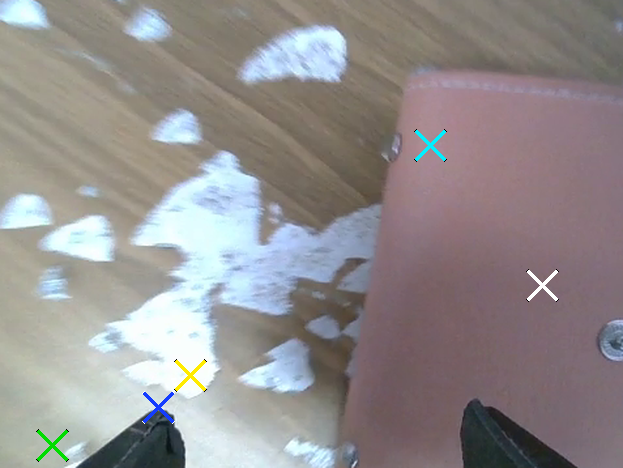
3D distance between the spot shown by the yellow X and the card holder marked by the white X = 89 millimetres
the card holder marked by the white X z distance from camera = 107 millimetres
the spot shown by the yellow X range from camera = 133 millimetres
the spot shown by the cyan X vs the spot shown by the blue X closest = the spot shown by the cyan X
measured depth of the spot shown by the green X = 135 millimetres
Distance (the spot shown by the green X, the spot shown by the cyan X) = 124 millimetres
